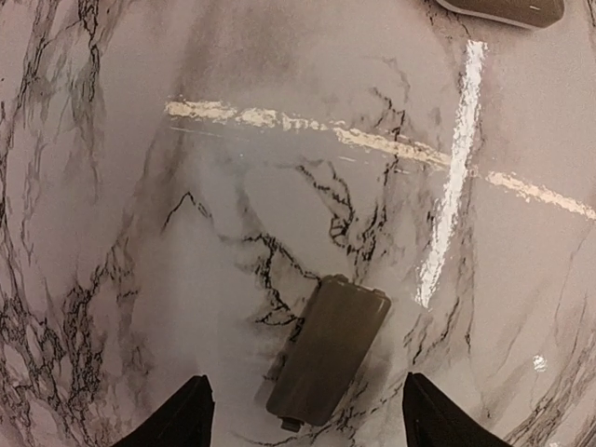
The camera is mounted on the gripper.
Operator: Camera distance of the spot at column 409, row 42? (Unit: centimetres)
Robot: Approx. 8.1 centimeters
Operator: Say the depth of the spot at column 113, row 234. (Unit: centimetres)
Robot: Approx. 9.6 centimeters
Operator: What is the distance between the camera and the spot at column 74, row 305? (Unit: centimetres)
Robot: Approx. 10.3 centimeters
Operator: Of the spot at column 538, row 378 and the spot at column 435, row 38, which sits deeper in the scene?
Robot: The spot at column 538, row 378
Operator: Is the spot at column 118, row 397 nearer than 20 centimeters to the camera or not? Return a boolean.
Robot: True
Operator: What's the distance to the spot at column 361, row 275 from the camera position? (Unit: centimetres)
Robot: Approx. 9.7 centimeters
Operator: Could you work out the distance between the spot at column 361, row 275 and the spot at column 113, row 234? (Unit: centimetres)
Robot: Approx. 8.6 centimeters
